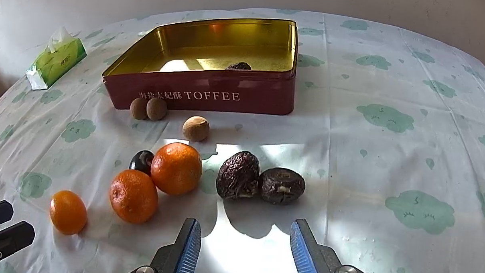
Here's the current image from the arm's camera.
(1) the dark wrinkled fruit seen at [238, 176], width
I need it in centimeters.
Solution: approximately 3.0 centimeters
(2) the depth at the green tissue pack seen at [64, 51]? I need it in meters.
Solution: approximately 0.396 meters
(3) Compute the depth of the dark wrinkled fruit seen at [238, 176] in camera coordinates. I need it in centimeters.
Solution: approximately 17.1 centimeters
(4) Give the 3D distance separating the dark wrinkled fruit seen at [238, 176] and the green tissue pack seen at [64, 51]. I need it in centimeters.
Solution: approximately 51.8 centimeters
